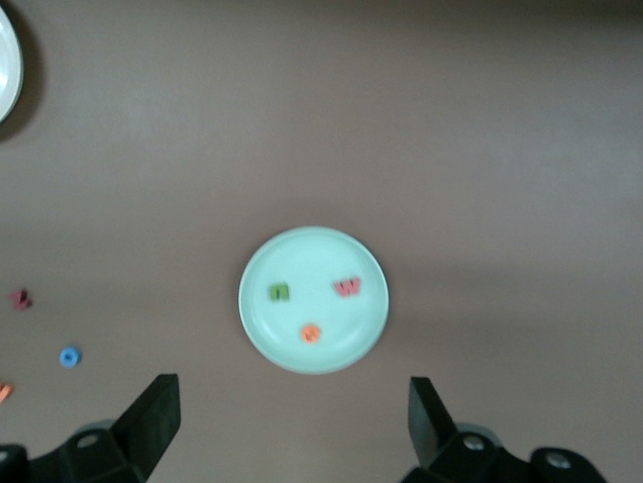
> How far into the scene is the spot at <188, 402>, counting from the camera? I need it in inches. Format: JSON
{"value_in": 22.2}
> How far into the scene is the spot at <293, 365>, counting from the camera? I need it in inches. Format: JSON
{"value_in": 21.2}
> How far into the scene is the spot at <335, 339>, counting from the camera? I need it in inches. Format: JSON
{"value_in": 21.5}
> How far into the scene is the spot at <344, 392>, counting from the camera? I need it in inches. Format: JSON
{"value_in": 22.2}
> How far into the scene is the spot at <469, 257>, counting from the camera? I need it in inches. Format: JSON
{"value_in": 21.1}
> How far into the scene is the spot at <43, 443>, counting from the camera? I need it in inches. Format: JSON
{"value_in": 22.5}
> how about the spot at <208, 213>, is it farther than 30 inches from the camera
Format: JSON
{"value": false}
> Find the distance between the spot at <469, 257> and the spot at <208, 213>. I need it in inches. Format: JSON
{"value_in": 14.2}
